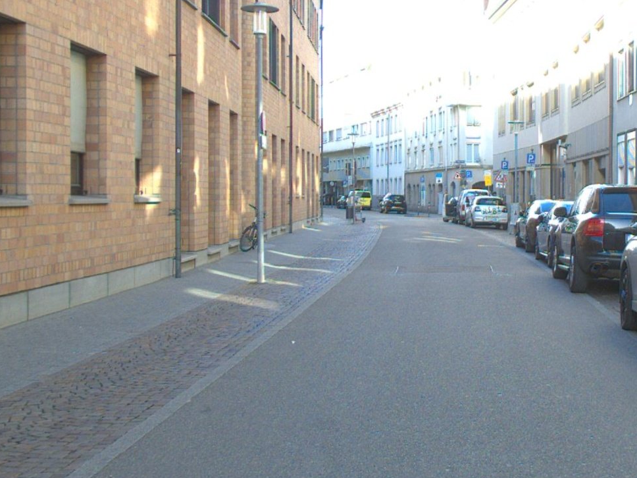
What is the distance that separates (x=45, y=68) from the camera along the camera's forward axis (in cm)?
1390

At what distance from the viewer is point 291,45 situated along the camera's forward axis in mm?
42696

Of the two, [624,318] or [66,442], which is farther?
[624,318]

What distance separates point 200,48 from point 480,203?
94.8ft

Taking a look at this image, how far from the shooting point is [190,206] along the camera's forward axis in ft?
73.4

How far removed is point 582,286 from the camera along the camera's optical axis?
16.6m

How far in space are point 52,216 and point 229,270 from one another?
7633 mm

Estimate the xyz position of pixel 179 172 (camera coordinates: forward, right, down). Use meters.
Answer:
(20.30, -2.59, -1.19)

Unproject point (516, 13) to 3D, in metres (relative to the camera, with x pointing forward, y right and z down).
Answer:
(59.16, 11.16, -12.18)

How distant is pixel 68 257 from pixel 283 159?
27196 mm

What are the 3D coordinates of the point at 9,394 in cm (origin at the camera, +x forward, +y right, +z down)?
(903, -249, 120)

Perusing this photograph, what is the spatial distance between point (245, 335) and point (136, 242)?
6.34m

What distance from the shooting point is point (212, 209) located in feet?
83.2

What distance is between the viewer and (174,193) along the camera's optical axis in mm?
20339

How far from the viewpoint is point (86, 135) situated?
53.5 feet

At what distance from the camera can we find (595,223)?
52.7ft

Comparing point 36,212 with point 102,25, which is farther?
point 102,25

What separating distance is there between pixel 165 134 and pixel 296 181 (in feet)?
84.9

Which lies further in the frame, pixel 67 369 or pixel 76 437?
pixel 67 369

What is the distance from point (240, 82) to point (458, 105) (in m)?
52.4

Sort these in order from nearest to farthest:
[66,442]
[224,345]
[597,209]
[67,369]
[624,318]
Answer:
[66,442], [67,369], [224,345], [624,318], [597,209]

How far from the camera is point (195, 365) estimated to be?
10.1 meters

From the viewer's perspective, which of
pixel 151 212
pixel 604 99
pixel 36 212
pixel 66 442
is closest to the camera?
pixel 66 442
